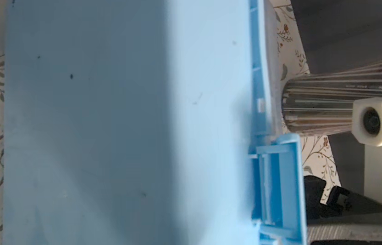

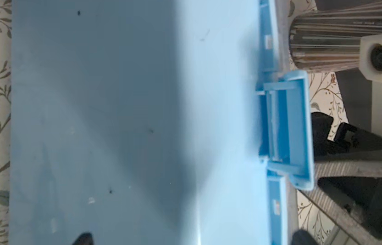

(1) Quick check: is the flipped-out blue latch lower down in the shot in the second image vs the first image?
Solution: No.
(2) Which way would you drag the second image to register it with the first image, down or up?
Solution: Down.
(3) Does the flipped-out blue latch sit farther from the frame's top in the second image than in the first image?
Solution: No.
